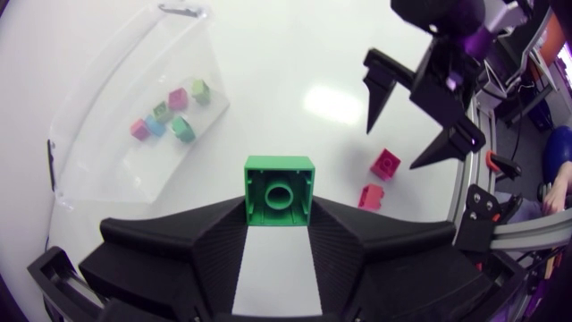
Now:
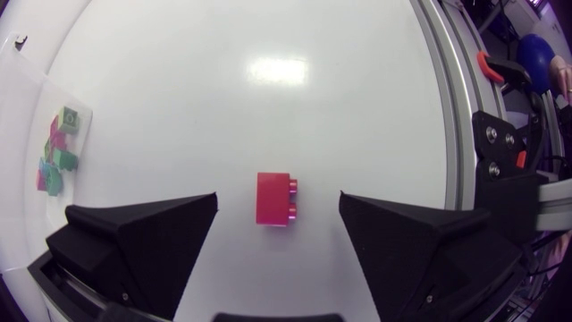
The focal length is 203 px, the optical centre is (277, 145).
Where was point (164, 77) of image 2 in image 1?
[309, 107]
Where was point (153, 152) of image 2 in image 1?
[296, 153]
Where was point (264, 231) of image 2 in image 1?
hidden
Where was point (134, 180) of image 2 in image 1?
hidden
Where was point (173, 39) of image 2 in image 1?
[316, 81]
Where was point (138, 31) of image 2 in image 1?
[280, 55]
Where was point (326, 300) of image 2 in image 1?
hidden
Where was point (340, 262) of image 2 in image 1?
hidden
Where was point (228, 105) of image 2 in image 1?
[352, 143]
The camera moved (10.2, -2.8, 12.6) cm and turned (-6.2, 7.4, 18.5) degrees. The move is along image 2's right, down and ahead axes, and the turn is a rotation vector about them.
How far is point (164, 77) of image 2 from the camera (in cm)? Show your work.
In image 1: (309, 107)
Lens distortion: too large to triangulate
Estimated depth ~ 17.9 cm
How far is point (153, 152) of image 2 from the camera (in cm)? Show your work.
In image 1: (296, 153)
Lens distortion: too large to triangulate
Estimated depth ~ 16.3 cm
